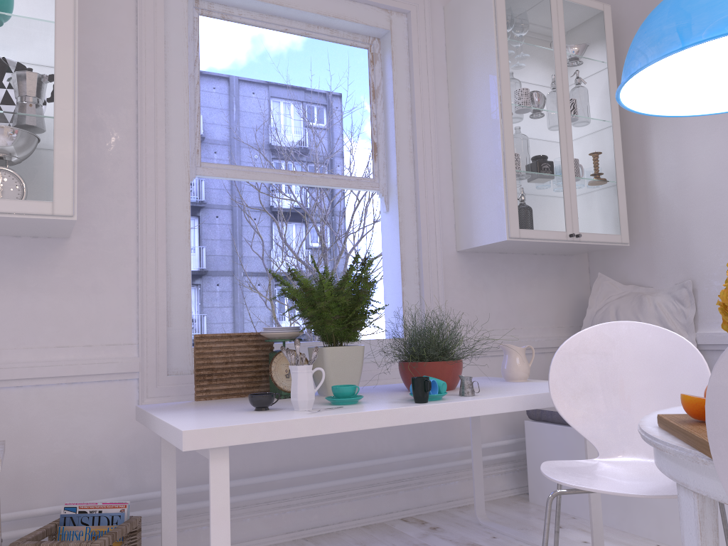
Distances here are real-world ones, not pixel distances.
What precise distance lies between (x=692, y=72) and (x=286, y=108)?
1815 mm

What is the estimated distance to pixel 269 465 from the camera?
265 cm

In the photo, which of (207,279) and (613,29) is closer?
(613,29)

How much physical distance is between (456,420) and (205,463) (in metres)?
1.24

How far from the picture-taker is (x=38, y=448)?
2259mm

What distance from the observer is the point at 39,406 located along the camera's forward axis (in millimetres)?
2274

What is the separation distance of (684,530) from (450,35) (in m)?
2.77

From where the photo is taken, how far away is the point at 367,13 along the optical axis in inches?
124

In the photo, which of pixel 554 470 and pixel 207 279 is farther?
pixel 207 279

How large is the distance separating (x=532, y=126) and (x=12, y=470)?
2603 millimetres

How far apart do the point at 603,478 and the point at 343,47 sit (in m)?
2.40

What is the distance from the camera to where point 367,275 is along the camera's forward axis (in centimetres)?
226

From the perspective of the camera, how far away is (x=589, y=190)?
3162mm

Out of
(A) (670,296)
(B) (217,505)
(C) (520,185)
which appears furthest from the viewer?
(A) (670,296)

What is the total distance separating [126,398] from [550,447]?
1866mm

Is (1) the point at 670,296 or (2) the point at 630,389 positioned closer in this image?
(2) the point at 630,389

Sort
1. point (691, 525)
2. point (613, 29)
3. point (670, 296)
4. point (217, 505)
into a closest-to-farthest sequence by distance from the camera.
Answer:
point (691, 525) < point (217, 505) < point (670, 296) < point (613, 29)

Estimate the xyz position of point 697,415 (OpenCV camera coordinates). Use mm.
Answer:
(598, 255, 1129)

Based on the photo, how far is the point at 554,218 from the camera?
3.03 metres

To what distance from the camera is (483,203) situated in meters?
3.04

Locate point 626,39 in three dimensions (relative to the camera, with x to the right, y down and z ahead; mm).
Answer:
(1439, -1279, 3453)

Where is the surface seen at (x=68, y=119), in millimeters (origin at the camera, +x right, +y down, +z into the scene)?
(-959, -500, 2048)

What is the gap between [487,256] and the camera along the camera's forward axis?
332 centimetres
